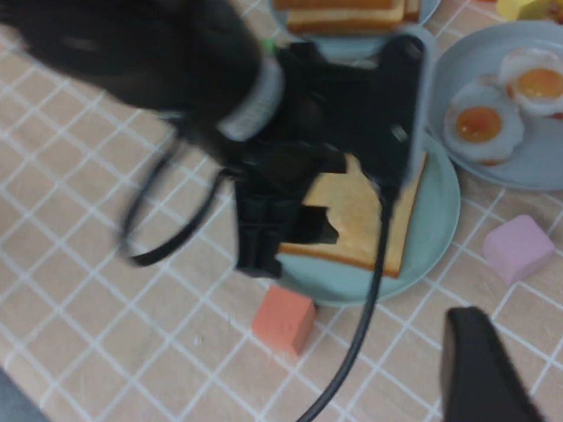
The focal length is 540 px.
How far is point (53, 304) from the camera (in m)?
0.46
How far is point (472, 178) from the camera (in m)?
0.47
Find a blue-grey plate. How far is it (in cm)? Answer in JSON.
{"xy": [556, 166], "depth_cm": 46.1}
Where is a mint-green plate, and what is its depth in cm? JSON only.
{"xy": [431, 232], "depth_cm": 44.4}
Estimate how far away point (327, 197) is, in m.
0.46
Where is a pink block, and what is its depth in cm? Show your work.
Position in the image: (516, 246)
Endpoints: (490, 265), (544, 233)
Apparent span = sqrt((544 - 490)^2 + (265 - 233)^2) = 63 px
Physical span ≈ 4.7 cm
Depth = focal length * physical span / apparent span = 540 * 4.7 / 63 = 40.3 cm
